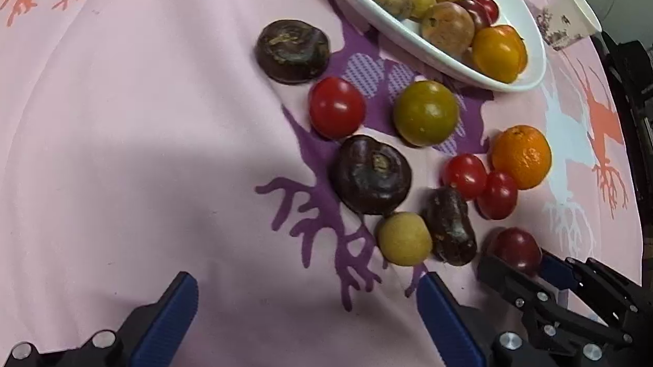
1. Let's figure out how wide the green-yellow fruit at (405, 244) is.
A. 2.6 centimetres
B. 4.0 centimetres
A
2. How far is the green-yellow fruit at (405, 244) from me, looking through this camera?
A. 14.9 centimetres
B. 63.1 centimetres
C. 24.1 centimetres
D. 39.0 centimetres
A
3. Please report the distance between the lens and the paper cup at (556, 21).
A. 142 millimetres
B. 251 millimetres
B
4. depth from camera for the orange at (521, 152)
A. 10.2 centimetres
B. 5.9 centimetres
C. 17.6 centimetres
C
